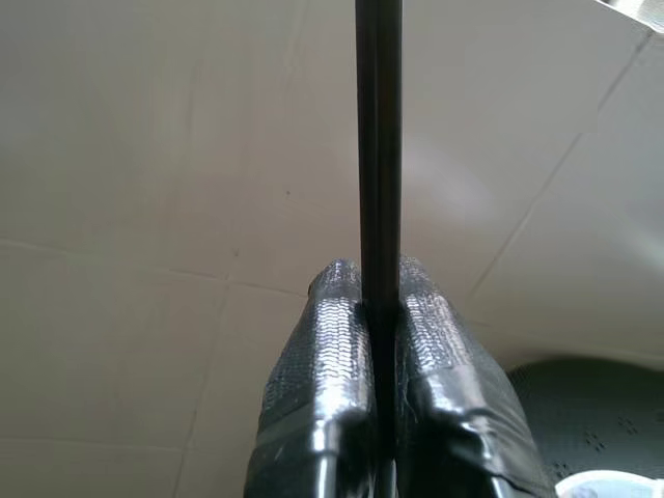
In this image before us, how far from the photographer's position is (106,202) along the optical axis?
0.27m

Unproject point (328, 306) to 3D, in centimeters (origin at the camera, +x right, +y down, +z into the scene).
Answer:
(0.0, 1.1, 7.2)

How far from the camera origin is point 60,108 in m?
0.23

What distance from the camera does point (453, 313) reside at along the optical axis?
70mm

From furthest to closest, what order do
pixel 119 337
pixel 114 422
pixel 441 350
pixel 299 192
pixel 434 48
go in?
pixel 114 422 > pixel 119 337 > pixel 299 192 > pixel 434 48 > pixel 441 350

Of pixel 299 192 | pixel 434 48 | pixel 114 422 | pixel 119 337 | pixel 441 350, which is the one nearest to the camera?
pixel 441 350

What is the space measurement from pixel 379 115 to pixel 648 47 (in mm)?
274

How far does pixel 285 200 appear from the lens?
280mm

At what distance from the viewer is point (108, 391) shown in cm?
37.4

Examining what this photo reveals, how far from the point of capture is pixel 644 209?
31.9cm

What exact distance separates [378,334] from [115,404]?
0.40 meters

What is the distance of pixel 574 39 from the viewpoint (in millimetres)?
242

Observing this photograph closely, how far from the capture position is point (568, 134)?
0.28 meters

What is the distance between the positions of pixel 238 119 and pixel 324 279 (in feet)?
0.62

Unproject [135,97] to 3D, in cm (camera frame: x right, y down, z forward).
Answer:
(-10.9, -8.1, 23.3)

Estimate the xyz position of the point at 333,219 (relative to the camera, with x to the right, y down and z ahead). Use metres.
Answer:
(0.002, -0.016, 0.293)

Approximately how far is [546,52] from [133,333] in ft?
1.15

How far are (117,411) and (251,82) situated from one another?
333 millimetres

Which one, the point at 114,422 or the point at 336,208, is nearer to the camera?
the point at 336,208

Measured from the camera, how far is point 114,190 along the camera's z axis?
264mm

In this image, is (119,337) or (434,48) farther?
(119,337)

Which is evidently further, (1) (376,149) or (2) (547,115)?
(2) (547,115)

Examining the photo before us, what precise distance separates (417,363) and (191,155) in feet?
0.75
